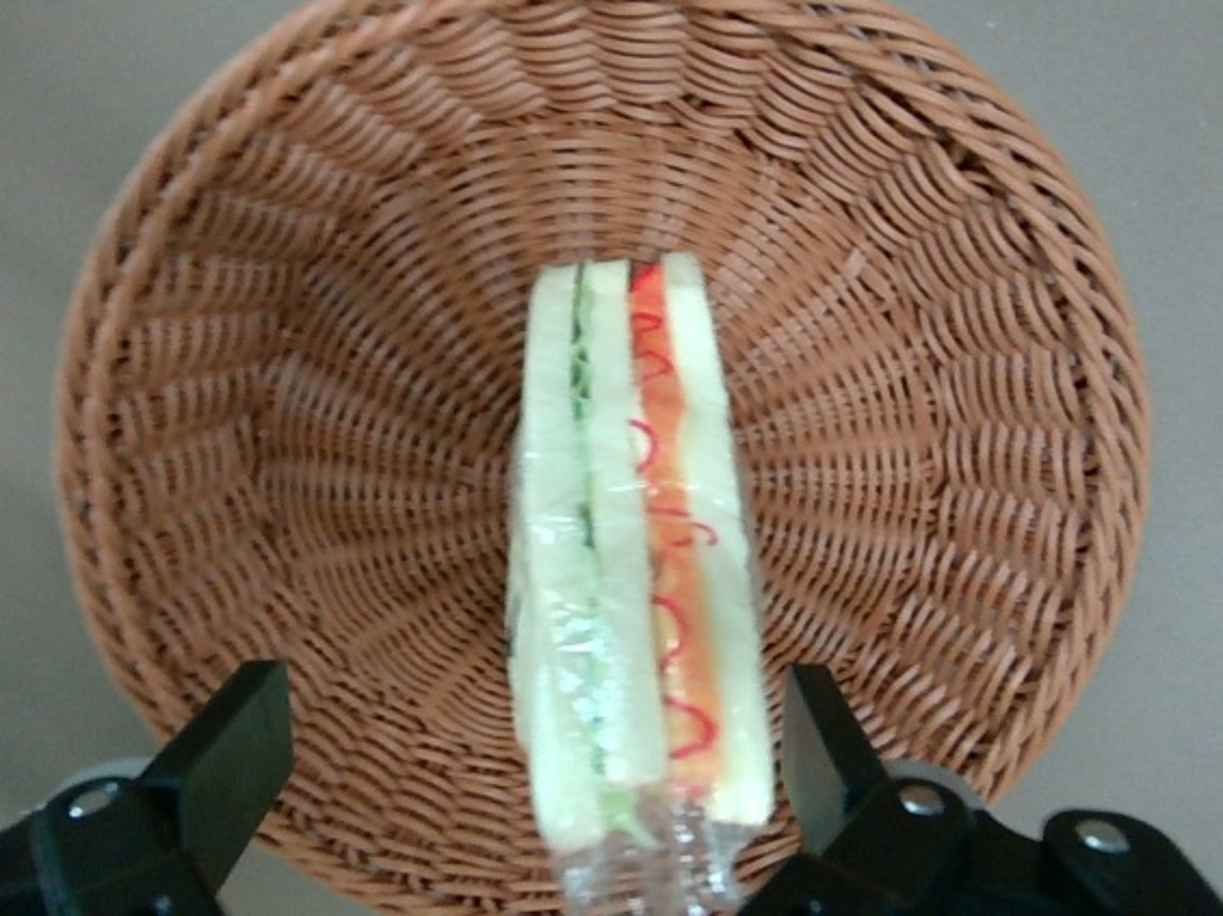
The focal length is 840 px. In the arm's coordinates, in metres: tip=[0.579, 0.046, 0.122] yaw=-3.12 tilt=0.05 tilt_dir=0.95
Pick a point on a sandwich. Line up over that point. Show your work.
Sandwich: at (630, 551)
Where the gripper would land: (548, 646)
Error right in the image ≈ 0.017 m
Error up in the image ≈ 0.015 m
Image right, in the arm's axes = (cos(yaw), sin(yaw)) = (cos(-3.12), sin(-3.12)) = (-1.000, -0.022)
Image up, in the arm's axes = (-sin(yaw), cos(yaw)) = (0.022, -1.000)
Move = error right × image right + error up × image up = 0.017 × (-1.000, -0.022) + 0.015 × (0.022, -1.000) = (-0.017, -0.015) m
Target = tip + move = (0.579, 0.046) + (-0.017, -0.015) = (0.562, 0.031) m
Length of the move = √((-0.017)² + (-0.015)²) = 0.023 m
Lined up to begin with (within 0.02 m)? 0.023 ≥ 0.02, so no
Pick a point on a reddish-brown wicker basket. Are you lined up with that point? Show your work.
Reddish-brown wicker basket: at (297, 310)
Where the gripper would land: (548, 646)
Error right in the image ≈ -0.085 m
Error up in the image ≈ 0.063 m
Image right, in the arm's axes = (cos(yaw), sin(yaw)) = (cos(-3.12), sin(-3.12)) = (-1.000, -0.022)
Image up, in the arm's axes = (-sin(yaw), cos(yaw)) = (0.022, -1.000)
Move = error right × image right + error up × image up = -0.085 × (-1.000, -0.022) + 0.063 × (0.022, -1.000) = (0.086, -0.061) m
Target = tip + move = (0.579, 0.046) + (0.086, -0.061) = (0.665, -0.015) m
Length of the move = √(0.086² + (-0.061)²) = 0.105 m
Lined up (within 0.02 m)? 0.105 ≥ 0.02, so no
